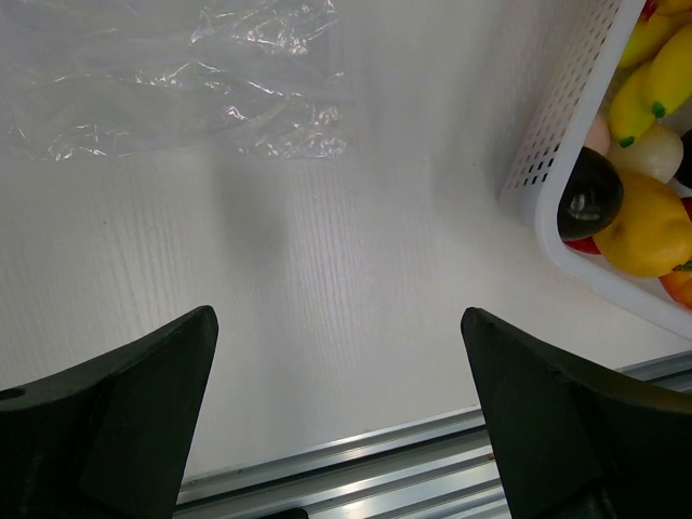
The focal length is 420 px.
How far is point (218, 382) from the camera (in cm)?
31.4
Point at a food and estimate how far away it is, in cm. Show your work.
Pixel: (591, 197)
Edge pixels: (575, 239), (608, 161)
Apparent span = sqrt((608 - 575)^2 + (239 - 161)^2) = 85 px
Physical span ≈ 5.7 cm
Depth = focal length * physical span / apparent span = 420 * 5.7 / 85 = 28.2 cm
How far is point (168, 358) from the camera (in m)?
0.108
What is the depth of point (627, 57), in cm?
31.4
